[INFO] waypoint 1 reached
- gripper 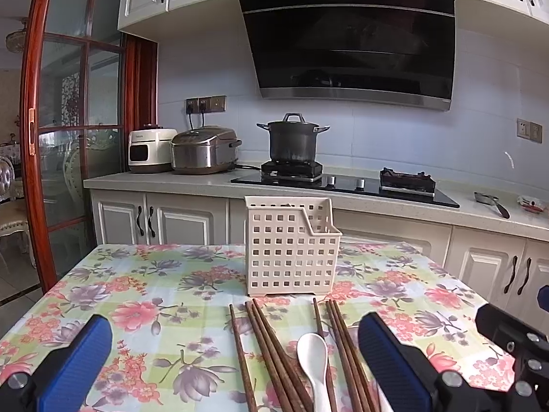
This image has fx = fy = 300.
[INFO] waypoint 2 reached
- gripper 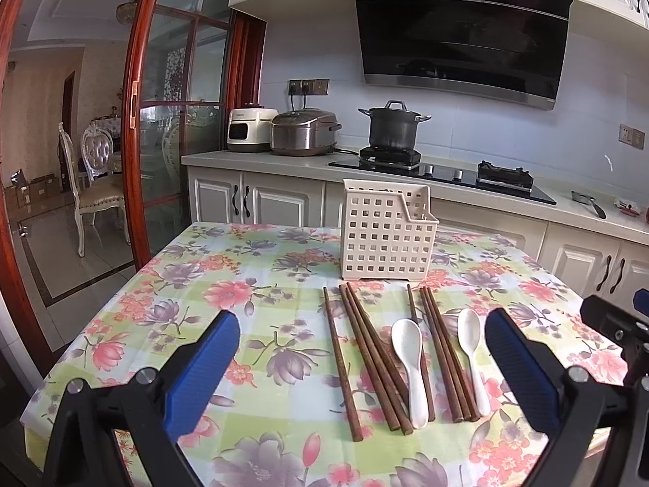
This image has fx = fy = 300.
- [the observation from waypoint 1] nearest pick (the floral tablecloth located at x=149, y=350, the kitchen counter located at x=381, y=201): floral tablecloth
